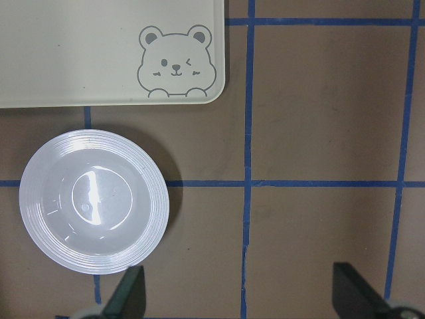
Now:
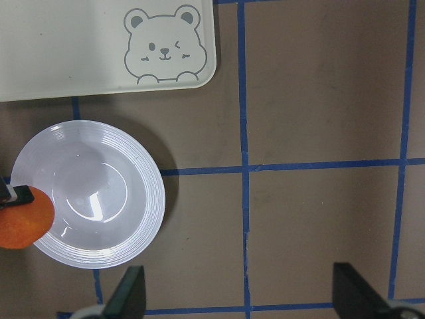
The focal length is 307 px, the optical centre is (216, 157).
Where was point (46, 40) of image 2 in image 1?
[64, 51]
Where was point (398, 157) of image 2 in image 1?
[395, 179]
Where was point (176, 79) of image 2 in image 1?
[185, 94]
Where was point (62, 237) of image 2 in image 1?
[66, 241]
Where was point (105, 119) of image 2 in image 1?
[115, 130]
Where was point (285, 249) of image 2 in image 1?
[283, 263]
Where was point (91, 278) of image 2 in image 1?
[92, 283]
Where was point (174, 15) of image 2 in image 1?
[187, 34]
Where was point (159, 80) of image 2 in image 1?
[169, 95]
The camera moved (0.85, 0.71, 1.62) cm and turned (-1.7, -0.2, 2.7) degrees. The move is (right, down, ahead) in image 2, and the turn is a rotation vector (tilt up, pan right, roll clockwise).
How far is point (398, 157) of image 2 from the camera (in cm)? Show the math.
Same point in image 1: (395, 179)
Lens distortion: small
With the camera's turn undone = (395, 179) rotated by (1.7, 0.2, -2.7) degrees = (397, 161)
Disparity in y = 161 - 157 = 4 px, too small to triangulate
Depth ≈ 46.2 cm
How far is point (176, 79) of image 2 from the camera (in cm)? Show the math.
Same point in image 1: (185, 94)
Lens distortion: small
With the camera's turn undone = (185, 94) rotated by (1.7, 0.2, -2.7) degrees = (183, 86)
Disparity in x = 183 - 176 = 7 px, too small to triangulate
Depth ≈ 43.8 cm
